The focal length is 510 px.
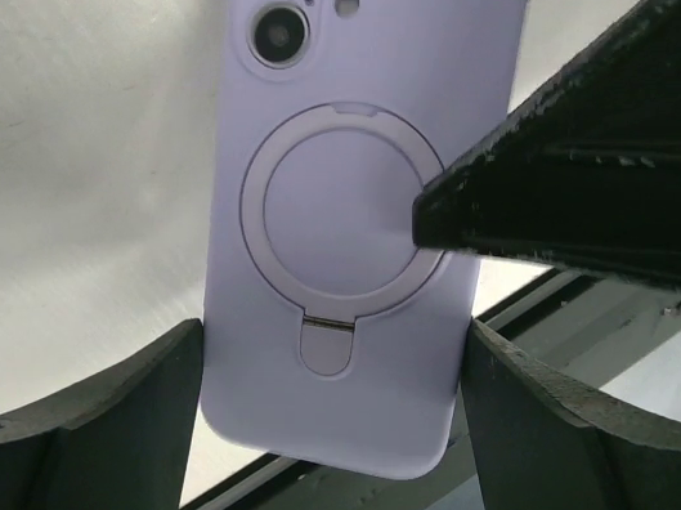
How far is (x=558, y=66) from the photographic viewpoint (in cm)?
21.1

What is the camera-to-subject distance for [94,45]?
13.4 centimetres

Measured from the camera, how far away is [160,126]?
0.15 m

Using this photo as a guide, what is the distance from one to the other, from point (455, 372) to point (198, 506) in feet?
0.63

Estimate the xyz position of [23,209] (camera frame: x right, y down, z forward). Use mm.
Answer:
(-92, -13, 146)

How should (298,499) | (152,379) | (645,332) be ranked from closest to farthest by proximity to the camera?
(152,379) < (298,499) < (645,332)

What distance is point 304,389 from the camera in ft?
0.45

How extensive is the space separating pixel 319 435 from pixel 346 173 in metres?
0.07

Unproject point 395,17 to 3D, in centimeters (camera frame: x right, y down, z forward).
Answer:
(1.3, -5.4, 11.7)

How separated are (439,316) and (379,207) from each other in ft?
0.11

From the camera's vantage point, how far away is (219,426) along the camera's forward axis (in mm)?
144

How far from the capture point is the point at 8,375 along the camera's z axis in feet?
0.56

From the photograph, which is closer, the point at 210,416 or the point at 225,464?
the point at 210,416

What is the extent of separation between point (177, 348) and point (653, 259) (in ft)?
0.33

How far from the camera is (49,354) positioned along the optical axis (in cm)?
17.4

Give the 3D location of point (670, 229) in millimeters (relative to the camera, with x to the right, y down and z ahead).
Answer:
(59, -4, 90)

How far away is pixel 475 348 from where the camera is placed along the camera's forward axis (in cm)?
12.7

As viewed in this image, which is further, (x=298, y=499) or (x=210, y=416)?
(x=298, y=499)

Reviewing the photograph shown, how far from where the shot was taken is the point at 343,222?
12.6 cm

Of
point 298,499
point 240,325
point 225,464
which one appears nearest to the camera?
point 240,325

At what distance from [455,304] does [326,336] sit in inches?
1.36

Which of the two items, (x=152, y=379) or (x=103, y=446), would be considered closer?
(x=103, y=446)
